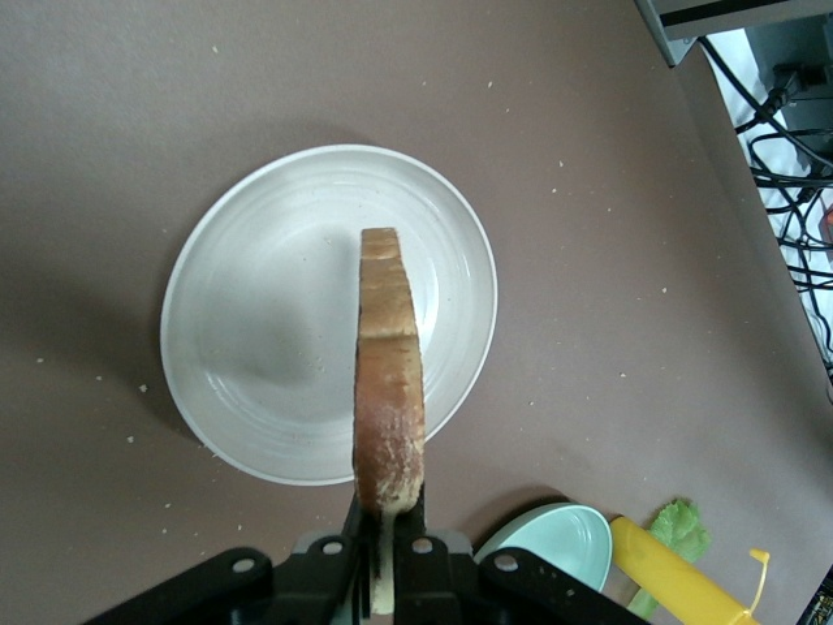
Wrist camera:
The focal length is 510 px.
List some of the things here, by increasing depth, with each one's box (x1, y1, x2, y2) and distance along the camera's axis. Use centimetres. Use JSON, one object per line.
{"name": "white plate", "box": [161, 146, 497, 484], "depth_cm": 27.7}
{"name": "yellow cylindrical object", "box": [610, 517, 758, 625], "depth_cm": 48.1}
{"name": "light green bowl", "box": [475, 503, 612, 591], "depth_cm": 49.7}
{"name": "green leaf", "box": [627, 500, 711, 620], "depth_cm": 62.0}

